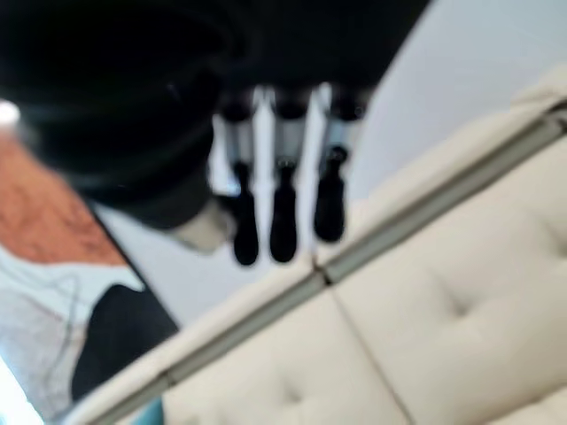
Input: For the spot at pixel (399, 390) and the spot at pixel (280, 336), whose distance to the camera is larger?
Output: the spot at pixel (280, 336)
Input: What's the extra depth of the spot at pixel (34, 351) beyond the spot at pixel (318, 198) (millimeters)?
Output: around 1178 millimetres
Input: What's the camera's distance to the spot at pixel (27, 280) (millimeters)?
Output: around 1324 millimetres
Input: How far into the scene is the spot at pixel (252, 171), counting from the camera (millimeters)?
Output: around 130 millimetres
